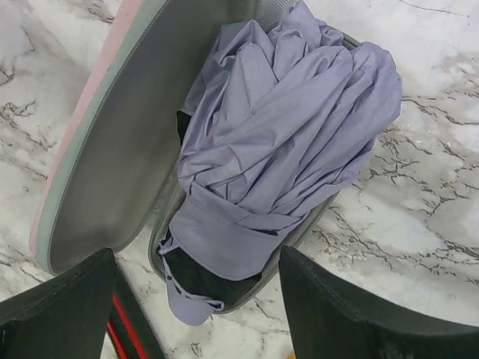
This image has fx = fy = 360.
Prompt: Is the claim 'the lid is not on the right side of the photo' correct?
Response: yes

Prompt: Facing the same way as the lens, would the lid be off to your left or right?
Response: left

